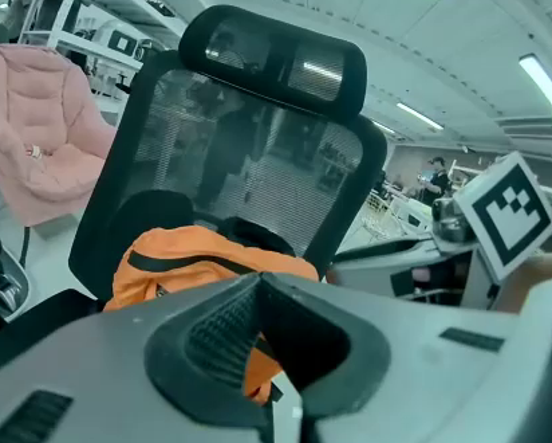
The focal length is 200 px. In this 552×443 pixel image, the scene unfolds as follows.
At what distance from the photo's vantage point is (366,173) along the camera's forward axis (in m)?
0.368

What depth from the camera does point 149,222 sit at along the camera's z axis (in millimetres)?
312

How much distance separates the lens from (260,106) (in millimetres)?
341

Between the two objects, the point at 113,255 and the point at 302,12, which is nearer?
the point at 113,255

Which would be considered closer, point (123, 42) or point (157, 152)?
point (157, 152)

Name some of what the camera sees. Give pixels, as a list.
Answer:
- pink chair (38, 134)

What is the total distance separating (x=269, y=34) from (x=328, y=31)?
3200mm

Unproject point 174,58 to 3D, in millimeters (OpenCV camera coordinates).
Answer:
(-201, -320, 290)

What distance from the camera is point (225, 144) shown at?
1.124 ft

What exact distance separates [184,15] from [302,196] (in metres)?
2.706

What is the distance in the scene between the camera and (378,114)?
4.629m

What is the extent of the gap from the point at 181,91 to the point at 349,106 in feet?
1.042

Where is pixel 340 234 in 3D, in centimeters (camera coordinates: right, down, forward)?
(11.9, 2.5, 37.7)

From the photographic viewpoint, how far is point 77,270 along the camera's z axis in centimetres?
29.8

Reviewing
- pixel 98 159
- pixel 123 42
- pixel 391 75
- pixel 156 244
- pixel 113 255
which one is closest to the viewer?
pixel 156 244

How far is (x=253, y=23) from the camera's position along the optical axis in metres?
0.269

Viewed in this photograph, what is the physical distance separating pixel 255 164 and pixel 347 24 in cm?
333.0

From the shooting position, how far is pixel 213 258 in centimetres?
20.7
